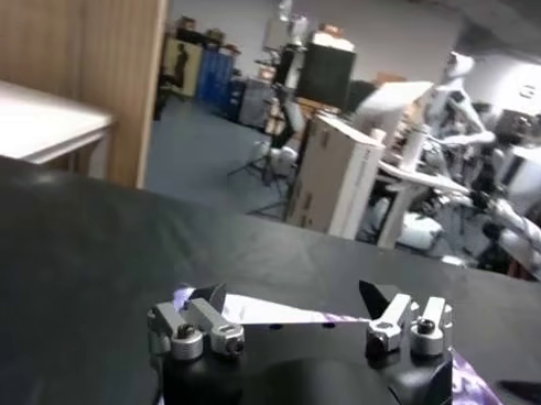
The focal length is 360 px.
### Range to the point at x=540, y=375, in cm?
Looks like 40.9 cm.

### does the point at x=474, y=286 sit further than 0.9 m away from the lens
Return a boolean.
false

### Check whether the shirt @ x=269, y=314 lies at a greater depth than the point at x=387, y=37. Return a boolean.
false

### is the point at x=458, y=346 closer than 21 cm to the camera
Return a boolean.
false

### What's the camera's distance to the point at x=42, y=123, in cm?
Somewhere near 81.4 cm.

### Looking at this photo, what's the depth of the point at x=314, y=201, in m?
Depth: 1.645 m.

